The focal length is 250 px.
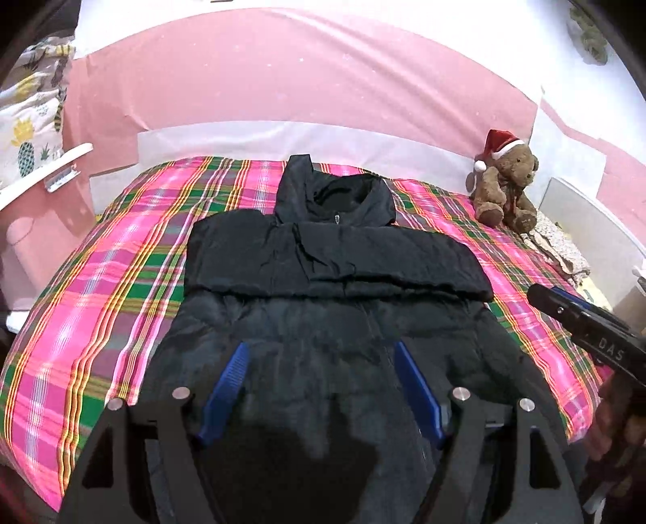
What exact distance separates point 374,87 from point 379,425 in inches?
36.76

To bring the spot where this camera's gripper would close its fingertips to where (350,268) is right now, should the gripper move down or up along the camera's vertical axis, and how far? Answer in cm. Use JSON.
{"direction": "up", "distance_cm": 4.6}

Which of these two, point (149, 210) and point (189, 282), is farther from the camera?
point (149, 210)

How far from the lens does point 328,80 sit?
64.2 cm

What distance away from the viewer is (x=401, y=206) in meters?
0.71

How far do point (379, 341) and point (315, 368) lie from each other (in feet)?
0.28

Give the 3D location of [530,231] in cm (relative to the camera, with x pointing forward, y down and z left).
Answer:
(77.2, -19.8, -91.2)

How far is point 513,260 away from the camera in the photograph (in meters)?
0.60

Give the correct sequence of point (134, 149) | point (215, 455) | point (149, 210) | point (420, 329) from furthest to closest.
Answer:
1. point (134, 149)
2. point (149, 210)
3. point (420, 329)
4. point (215, 455)

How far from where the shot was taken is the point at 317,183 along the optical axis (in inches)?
19.61

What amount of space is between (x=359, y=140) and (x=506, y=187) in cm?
63.8

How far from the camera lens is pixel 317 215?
46.0cm

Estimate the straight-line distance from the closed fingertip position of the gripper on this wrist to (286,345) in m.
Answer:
0.12

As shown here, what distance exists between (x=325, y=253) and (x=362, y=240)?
0.213 feet

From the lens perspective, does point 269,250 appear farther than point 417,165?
No

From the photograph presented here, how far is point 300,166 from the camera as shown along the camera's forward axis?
508mm

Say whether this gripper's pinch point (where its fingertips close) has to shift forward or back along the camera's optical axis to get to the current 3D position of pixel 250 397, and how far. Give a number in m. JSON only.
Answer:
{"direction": "forward", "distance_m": 0.057}

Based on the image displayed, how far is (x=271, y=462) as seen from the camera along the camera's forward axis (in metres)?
0.15

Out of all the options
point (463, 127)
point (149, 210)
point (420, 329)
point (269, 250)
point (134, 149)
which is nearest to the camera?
point (420, 329)

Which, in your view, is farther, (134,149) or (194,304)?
(134,149)

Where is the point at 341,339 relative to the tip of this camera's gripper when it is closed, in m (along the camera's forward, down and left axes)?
(0.130, 0.032, -0.024)

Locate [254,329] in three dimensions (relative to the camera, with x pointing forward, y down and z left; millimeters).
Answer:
(249, 55, 67)

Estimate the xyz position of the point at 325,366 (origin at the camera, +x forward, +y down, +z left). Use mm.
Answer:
(227, 86, -6)

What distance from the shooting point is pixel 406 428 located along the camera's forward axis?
0.18 meters

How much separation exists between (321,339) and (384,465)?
14.3cm

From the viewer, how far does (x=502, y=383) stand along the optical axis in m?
0.24

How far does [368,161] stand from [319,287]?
2.402ft
